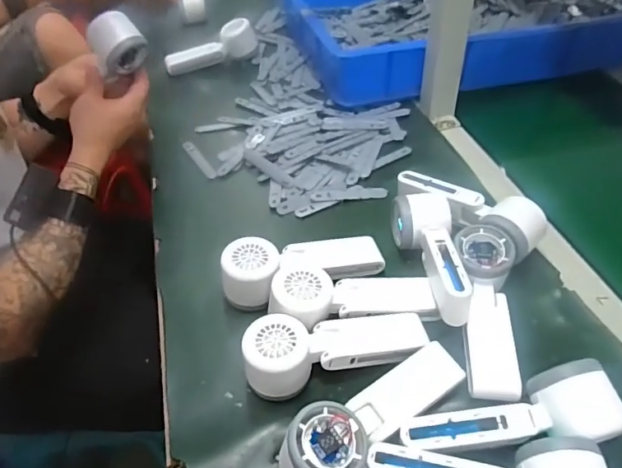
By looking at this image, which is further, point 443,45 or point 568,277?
point 443,45

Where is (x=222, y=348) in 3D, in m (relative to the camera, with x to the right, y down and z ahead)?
(-0.085, 0.110, 0.470)

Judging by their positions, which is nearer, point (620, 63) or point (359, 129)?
point (359, 129)

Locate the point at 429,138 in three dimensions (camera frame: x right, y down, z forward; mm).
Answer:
(164, -132, 681)

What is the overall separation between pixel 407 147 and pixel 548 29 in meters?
0.299

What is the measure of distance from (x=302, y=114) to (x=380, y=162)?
0.156 metres

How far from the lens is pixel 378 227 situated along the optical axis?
0.578 meters

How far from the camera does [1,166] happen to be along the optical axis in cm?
62.7

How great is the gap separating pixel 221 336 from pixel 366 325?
5.58 inches

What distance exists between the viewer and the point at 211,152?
2.246 feet

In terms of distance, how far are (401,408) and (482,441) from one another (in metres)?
0.065

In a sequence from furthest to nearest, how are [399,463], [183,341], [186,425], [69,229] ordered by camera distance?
[69,229] > [183,341] > [186,425] > [399,463]

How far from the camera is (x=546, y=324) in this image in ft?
1.532

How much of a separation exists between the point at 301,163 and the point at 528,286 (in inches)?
12.45

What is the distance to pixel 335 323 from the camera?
1.474 feet

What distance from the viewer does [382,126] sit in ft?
2.324

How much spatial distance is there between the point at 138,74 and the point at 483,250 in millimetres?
475

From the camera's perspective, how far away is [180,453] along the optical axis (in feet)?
1.301

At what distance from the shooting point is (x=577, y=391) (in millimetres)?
368

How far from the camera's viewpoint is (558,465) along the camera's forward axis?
33.7 cm

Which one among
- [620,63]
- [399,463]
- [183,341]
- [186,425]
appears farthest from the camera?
[620,63]

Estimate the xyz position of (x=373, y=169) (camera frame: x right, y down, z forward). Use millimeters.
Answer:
(82, -85, 648)

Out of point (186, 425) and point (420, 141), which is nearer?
point (186, 425)
